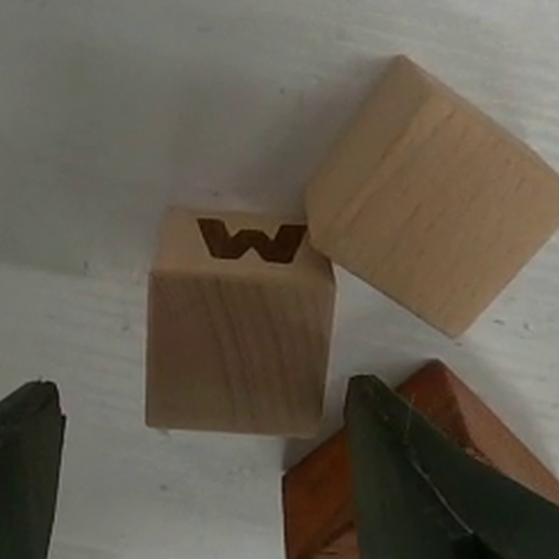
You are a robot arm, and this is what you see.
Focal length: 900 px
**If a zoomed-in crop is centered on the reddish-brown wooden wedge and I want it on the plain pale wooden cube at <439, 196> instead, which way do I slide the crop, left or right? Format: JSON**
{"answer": "right"}

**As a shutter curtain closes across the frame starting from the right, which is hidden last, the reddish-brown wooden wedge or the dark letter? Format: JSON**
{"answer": "the dark letter"}

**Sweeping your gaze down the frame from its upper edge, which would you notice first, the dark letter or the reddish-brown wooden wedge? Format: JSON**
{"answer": "the dark letter"}

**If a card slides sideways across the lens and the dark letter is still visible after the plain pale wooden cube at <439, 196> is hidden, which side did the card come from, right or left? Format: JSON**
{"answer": "right"}

